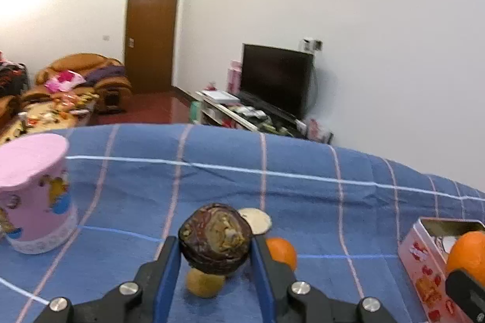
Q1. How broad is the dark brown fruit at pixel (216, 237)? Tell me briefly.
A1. 1.4 inches

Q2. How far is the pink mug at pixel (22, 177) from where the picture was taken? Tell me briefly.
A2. About 5.3 inches.

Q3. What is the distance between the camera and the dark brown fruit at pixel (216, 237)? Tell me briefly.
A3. Roughly 4.4 inches.

